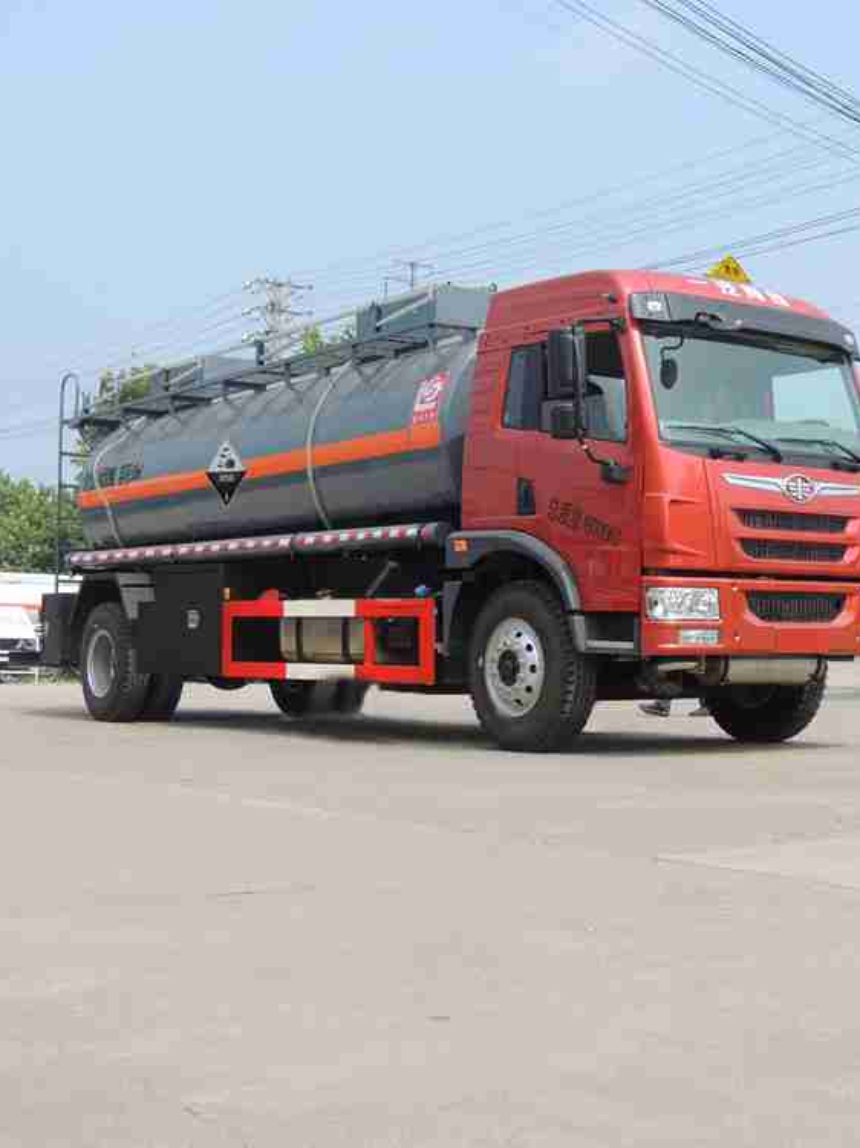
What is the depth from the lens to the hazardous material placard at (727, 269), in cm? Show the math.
Edge pixels: (707, 270), (752, 280)
Real size across the line of sight ≈ 29.0 cm
Size in the image = √((752 - 707)² + (280 - 270)²) = 46 px
Focal length ≈ 1770 px
Depth = focal length · real size / size in the image = 1770 · 29.0 / 46 = 1115.9 cm
